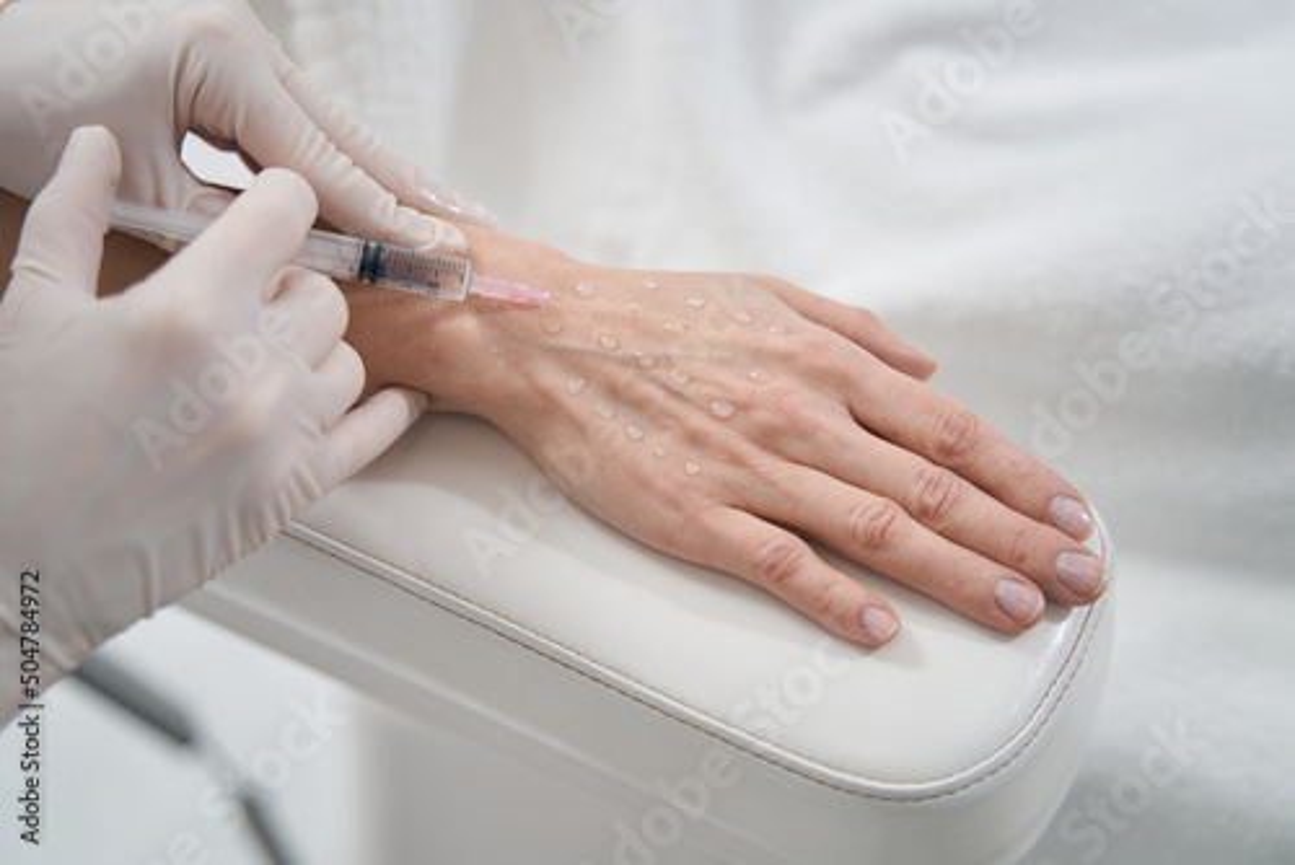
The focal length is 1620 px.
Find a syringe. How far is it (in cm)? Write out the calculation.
Position in the image: (348, 260)
Edge pixels: (110, 213), (545, 296)
Size in the image = sqrt((545 - 110)**2 + (296 - 213)**2) = 443 px
Actual size ~ 10.5 cm
Depth = focal length * actual size / size in the image = 1620 * 10.5 / 443 = 38.4 cm
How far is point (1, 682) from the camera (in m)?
0.324
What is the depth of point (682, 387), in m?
0.393
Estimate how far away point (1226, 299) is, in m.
0.409
